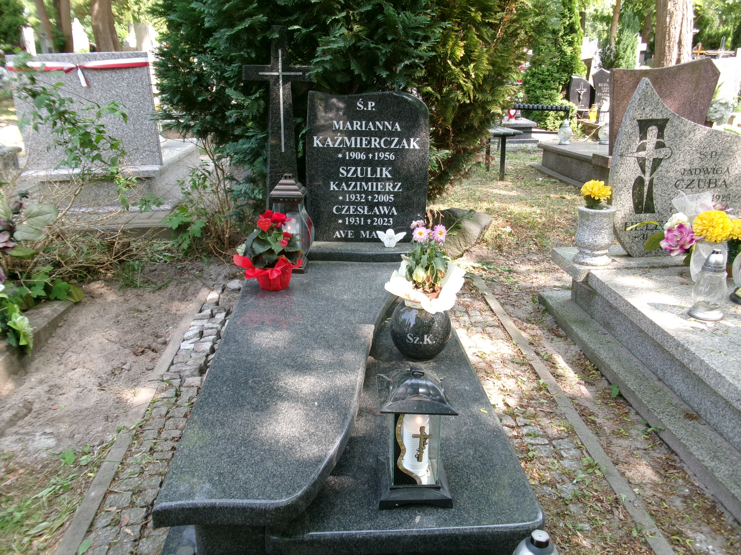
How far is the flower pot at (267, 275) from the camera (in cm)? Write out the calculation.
Opposite edges: (233, 259), (302, 260)
Real size ≈ 29.3 cm
Size in the image = √((302 - 233)² + (260 - 259)²) = 69 px
Focal length ≈ 600 px
Distance = focal length · real size / size in the image = 600 · 29.3 / 69 = 254.8 cm
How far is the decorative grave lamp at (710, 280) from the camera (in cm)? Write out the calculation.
Opposite edges: (716, 248), (705, 320)
Real size ≈ 29.0 cm
Size in the image = √((716 - 705)² + (320 - 248)²) = 73 px
Distance = focal length · real size / size in the image = 600 · 29.0 / 73 = 238.4 cm
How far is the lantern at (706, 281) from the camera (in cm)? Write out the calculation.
Opposite edges: (715, 248), (704, 320)
Real size ≈ 29.0 cm
Size in the image = √((715 - 704)² + (320 - 248)²) = 73 px
Distance = focal length · real size / size in the image = 600 · 29.0 / 73 = 238.4 cm
